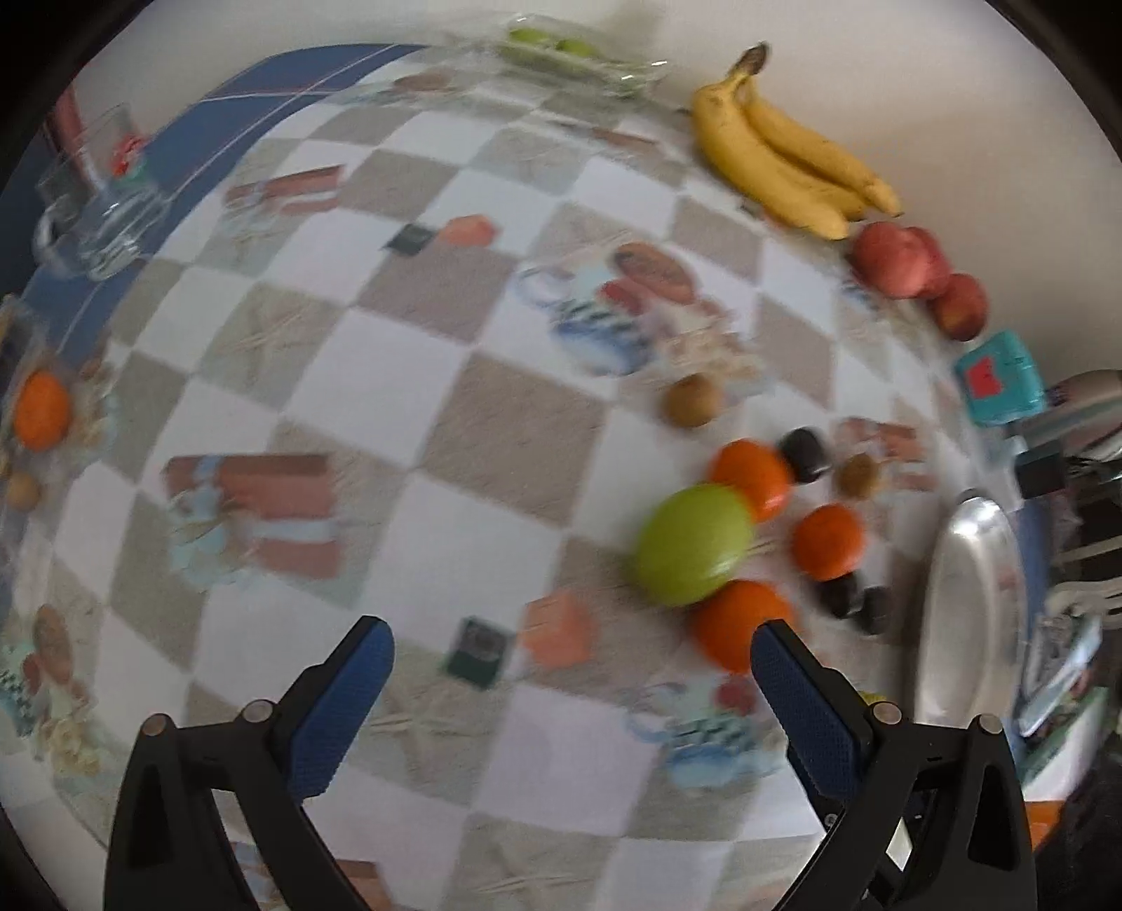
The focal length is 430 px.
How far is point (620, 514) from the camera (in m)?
0.18
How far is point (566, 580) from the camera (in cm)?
16.5
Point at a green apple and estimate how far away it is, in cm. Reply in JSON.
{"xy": [695, 539], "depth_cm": 14.6}
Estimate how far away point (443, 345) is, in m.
0.18
